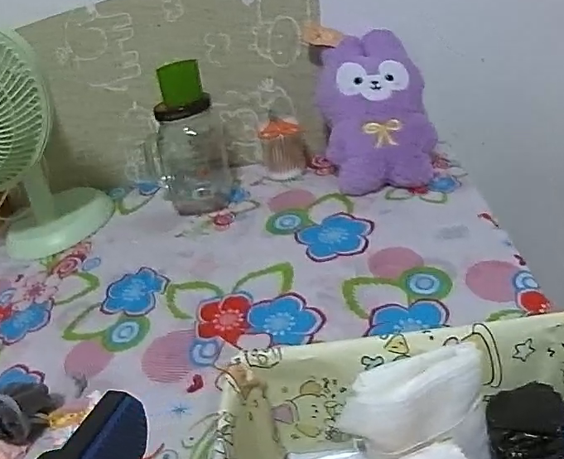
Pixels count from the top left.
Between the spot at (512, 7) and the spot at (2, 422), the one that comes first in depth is the spot at (2, 422).
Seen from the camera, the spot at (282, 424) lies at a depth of 289 mm.
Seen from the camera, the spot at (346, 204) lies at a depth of 607 mm.
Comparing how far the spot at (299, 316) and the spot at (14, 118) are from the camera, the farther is the spot at (14, 118).
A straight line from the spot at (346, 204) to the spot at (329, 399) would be 358 mm long.
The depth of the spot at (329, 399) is 276 mm.
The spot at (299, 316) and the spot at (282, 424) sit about 161 mm from each other.
